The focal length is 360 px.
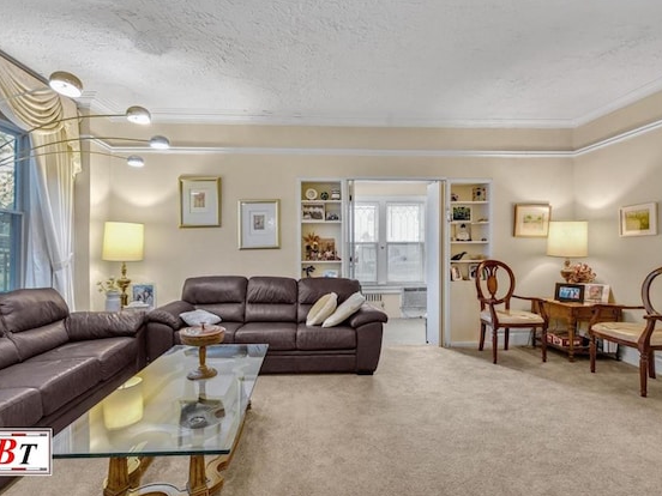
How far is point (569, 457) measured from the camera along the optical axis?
2.10 m

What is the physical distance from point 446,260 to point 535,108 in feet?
6.51

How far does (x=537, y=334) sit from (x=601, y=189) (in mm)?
1854

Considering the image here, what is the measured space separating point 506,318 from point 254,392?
2.69 metres

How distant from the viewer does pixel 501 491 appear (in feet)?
5.86

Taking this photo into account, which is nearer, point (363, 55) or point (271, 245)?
point (363, 55)

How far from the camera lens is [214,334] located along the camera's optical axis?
223 cm

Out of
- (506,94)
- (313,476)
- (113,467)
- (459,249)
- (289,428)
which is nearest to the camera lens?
(113,467)

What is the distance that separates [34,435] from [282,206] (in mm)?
3226

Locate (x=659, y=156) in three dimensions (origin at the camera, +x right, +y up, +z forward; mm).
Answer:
(3141, 879, 3544)

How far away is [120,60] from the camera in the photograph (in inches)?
117

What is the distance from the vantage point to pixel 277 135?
438 centimetres

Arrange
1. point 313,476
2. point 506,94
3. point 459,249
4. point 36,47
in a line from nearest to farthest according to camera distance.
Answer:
point 313,476 < point 36,47 < point 506,94 < point 459,249

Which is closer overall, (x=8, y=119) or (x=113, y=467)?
(x=113, y=467)

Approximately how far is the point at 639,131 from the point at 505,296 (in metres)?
2.11

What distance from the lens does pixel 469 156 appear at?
454 centimetres

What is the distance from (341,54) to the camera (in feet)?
9.60

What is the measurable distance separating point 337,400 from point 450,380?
1164mm

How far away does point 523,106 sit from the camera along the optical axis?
4.07 meters

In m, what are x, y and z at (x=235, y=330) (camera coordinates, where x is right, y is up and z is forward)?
(-0.91, -0.78, 3.38)

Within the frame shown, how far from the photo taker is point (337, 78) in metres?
3.35

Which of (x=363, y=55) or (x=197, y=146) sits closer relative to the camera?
(x=363, y=55)

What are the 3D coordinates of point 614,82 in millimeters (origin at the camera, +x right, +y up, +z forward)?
(2705, 1586, 3517)
